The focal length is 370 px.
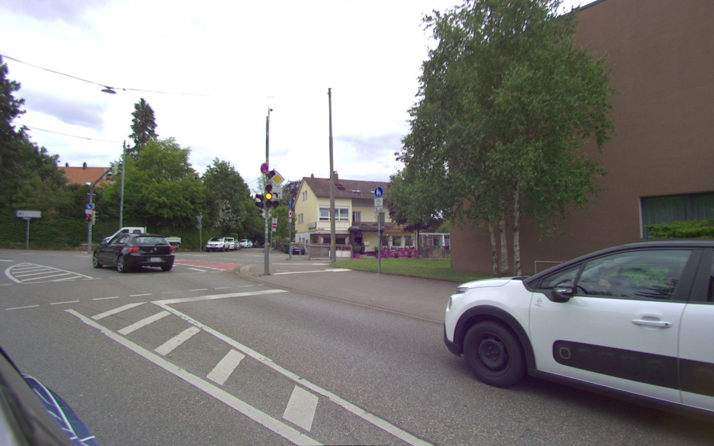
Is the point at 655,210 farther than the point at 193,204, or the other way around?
the point at 193,204

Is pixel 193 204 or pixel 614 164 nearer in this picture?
pixel 614 164

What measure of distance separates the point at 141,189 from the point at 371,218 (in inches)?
1046

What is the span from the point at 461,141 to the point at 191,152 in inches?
1395

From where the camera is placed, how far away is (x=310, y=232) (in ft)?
155

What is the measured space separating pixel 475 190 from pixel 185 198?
110 feet

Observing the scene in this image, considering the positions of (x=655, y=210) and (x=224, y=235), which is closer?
(x=655, y=210)

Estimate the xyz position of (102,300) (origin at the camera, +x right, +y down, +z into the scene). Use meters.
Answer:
(-5.46, 1.68, 8.13)

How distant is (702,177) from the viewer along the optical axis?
37.7ft

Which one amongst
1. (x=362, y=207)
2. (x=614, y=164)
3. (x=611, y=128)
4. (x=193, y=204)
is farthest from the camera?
(x=362, y=207)

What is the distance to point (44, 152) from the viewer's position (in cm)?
5418

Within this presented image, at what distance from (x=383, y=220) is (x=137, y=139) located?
39.3 m

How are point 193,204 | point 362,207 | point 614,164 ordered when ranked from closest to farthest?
point 614,164 < point 193,204 < point 362,207

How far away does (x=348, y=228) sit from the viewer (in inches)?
1816

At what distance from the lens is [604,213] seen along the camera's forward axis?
1343cm

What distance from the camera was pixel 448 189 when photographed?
42.4 ft

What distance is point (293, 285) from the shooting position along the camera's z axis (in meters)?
11.1

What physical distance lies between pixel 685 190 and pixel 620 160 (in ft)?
6.83

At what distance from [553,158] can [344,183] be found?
4270 cm

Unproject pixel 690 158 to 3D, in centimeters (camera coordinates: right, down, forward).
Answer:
(1069, -196, 1171)

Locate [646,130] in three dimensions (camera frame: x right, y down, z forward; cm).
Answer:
(999, -300, 1258)

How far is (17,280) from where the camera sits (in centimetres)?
1144

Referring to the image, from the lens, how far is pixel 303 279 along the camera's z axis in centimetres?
1250
